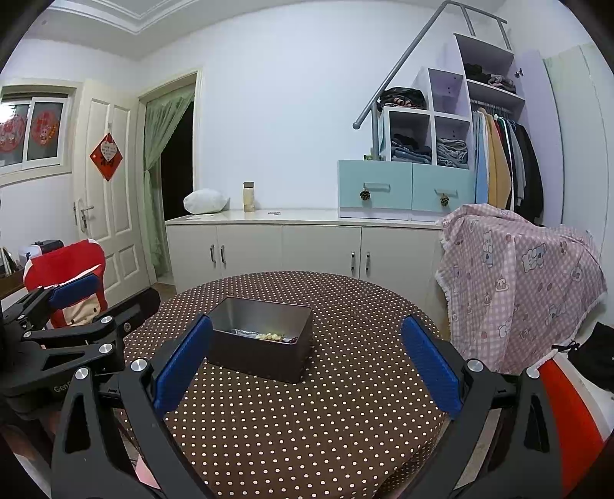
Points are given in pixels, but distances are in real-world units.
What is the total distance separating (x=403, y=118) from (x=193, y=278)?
5.011 feet

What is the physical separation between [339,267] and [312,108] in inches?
40.81

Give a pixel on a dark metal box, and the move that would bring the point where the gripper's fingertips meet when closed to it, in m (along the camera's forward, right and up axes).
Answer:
(261, 355), offset (0.134, -0.055, -0.090)

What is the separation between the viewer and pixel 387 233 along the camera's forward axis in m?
1.046

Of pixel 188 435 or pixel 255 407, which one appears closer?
pixel 188 435

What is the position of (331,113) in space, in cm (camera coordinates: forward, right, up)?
(133.8, 16.0, 87.6)

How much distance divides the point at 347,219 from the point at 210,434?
1044 mm

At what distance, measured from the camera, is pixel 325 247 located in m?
1.118

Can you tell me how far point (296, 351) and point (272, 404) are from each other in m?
0.073

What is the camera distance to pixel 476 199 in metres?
0.953

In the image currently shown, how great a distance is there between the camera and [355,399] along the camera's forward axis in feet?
0.788

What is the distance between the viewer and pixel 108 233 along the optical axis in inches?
57.76

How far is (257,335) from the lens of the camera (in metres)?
0.361

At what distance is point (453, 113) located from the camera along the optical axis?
1060 mm

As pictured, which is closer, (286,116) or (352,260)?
(352,260)

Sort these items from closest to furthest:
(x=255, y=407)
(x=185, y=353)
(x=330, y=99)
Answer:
(x=185, y=353) → (x=255, y=407) → (x=330, y=99)

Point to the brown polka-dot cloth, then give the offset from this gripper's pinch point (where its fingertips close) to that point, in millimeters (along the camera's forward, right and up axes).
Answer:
[345, 384], offset (136, 49, -133)

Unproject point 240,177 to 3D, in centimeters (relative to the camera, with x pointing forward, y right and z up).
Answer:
(158.1, -46.6, 51.4)

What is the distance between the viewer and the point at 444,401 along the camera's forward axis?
63 millimetres
